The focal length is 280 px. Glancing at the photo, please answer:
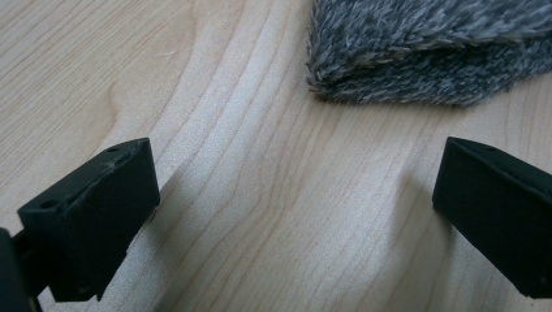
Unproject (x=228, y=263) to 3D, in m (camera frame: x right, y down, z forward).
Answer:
(-0.015, 0.034, 0.089)

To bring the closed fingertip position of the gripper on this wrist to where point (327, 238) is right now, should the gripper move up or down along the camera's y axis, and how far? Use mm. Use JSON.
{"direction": "down", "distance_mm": 25}

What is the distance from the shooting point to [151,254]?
0.090m

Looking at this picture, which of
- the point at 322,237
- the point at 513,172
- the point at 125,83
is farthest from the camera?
the point at 125,83

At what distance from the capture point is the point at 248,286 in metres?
0.086

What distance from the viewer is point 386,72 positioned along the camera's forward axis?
0.315 ft

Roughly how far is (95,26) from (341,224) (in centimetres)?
13.3

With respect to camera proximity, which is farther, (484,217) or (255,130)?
(255,130)

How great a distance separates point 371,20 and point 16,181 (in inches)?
5.12

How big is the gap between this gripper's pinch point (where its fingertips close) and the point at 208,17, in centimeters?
7.8

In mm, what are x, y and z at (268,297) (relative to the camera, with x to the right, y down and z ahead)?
(-2, 43, 85)

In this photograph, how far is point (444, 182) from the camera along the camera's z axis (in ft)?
0.268

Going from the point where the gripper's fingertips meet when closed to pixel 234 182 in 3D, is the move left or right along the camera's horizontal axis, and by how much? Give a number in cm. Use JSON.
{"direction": "left", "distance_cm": 2.4}

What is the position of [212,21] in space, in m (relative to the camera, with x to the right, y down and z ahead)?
(-0.028, -0.060, 0.126)

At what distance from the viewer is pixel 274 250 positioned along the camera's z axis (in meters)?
0.090

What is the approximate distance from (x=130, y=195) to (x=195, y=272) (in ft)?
0.110

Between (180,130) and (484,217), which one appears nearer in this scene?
(484,217)

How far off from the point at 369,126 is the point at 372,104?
1.0cm

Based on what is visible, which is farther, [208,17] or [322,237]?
[208,17]

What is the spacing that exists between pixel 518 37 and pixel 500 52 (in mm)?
20

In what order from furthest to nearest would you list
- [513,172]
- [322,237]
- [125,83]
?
[125,83]
[322,237]
[513,172]

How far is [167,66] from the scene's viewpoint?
11.6 cm

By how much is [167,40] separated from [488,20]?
115 mm

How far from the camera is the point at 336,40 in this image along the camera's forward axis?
91 mm

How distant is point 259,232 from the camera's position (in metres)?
0.092

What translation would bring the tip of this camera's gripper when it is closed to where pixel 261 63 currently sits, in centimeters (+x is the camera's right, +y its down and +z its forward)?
(-1.6, -4.1, 0.6)

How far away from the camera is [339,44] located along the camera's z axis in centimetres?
9.0
